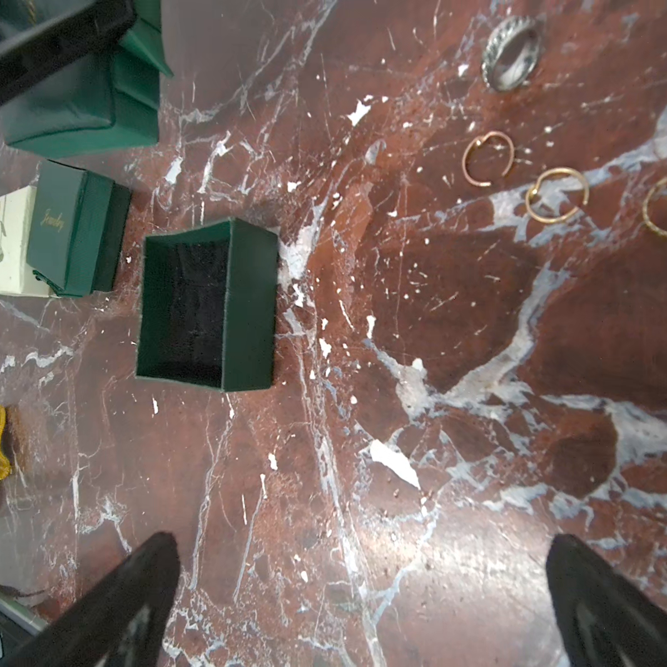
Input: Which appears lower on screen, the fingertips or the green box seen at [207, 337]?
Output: the fingertips
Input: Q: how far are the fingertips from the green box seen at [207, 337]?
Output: 16.0 centimeters
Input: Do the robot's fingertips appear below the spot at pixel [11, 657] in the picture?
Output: no
